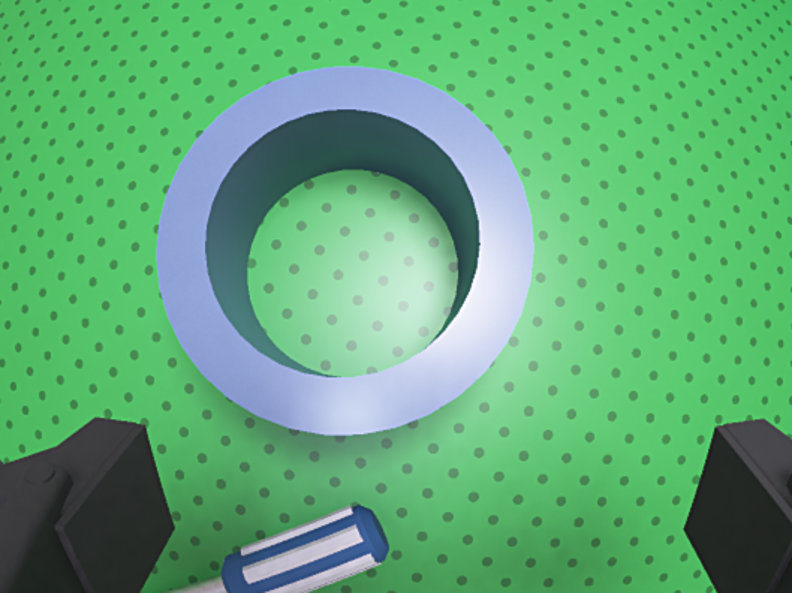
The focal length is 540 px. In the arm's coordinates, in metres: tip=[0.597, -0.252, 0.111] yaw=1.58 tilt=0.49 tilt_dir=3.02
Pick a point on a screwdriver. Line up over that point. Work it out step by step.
Screwdriver: at (280, 566)
Going straight down, the gripper lands at: (407, 433)
Gap right in the image ≈ -0.040 m
Gap up in the image ≈ -0.043 m
Image right, in the arm's axes = (cos(yaw), sin(yaw)) = (cos(1.58), sin(1.58)) = (-0.009, 1.000)
Image up, in the arm's axes = (-sin(yaw), cos(yaw)) = (-1.000, -0.009)
Move = gap right × image right + gap up × image up = -0.040 × (-0.009, 1.000) + (-0.043) × (-1.000, -0.009) = (0.043, -0.040) m
Target = tip + move = (0.597, -0.252) + (0.043, -0.040) = (0.640, -0.292) m
Distance to move = √(0.043² + (-0.040)²) = 0.059 m
Lined up already (within 0.02 m)? 0.059 ≥ 0.02, so no
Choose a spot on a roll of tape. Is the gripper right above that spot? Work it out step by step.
Roll of tape: at (303, 148)
Going straight down, the gripper lands at: (407, 433)
Gap right in the image ≈ -0.036 m
Gap up in the image ≈ 0.091 m
Image right, in the arm's axes = (cos(yaw), sin(yaw)) = (cos(1.58), sin(1.58)) = (-0.009, 1.000)
Image up, in the arm's axes = (-sin(yaw), cos(yaw)) = (-1.000, -0.009)
Move = gap right × image right + gap up × image up = -0.036 × (-0.009, 1.000) + 0.091 × (-1.000, -0.009) = (-0.091, -0.037) m
Target = tip + move = (0.597, -0.252) + (-0.091, -0.037) = (0.506, -0.289) m
Distance to move = √((-0.091)² + (-0.037)²) = 0.098 m
Lined up (within 0.02 m)? 0.098 ≥ 0.02, so no
